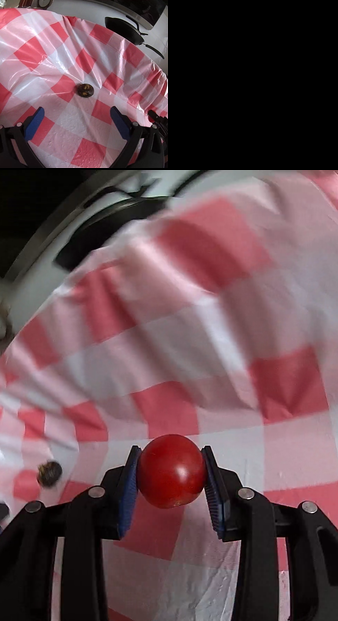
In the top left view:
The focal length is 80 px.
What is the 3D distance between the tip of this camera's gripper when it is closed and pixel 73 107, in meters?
0.041

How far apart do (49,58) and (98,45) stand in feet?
0.456

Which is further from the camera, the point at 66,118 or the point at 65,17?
the point at 65,17

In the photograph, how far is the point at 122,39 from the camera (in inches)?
7.11

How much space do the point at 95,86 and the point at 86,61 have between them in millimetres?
79

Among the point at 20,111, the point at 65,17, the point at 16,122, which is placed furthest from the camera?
the point at 65,17

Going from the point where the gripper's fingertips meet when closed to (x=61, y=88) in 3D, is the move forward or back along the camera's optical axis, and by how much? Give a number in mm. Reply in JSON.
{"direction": "forward", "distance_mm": 48}

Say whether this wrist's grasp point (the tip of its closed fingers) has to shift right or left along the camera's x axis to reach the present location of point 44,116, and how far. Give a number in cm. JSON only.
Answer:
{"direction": "left", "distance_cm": 6.0}

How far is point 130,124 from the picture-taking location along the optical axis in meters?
0.067

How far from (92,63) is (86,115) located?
0.146 metres

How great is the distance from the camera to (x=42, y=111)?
0.316 feet

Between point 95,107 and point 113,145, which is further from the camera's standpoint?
point 95,107

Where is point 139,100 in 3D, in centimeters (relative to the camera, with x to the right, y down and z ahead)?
(21.5, 6.4, 24.8)

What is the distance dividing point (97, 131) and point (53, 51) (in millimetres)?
197

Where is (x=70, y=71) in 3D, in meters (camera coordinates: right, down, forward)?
(-0.034, -0.032, 0.200)

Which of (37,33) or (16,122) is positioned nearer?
(16,122)

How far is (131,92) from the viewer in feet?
0.792

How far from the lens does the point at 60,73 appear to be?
17.9 cm

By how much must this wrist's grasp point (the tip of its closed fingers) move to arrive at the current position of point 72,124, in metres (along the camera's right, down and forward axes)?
(-0.011, 0.039, 0.006)

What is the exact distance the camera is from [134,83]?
224mm

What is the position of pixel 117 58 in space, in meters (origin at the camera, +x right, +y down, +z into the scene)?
(0.097, -0.074, 0.209)

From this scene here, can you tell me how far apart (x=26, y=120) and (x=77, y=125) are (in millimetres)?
97

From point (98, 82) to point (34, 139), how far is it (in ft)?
0.721

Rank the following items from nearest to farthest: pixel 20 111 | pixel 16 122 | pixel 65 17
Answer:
pixel 16 122 < pixel 20 111 < pixel 65 17

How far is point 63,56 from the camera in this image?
0.179 meters

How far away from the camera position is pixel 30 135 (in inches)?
2.25

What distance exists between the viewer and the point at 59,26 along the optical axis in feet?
0.541
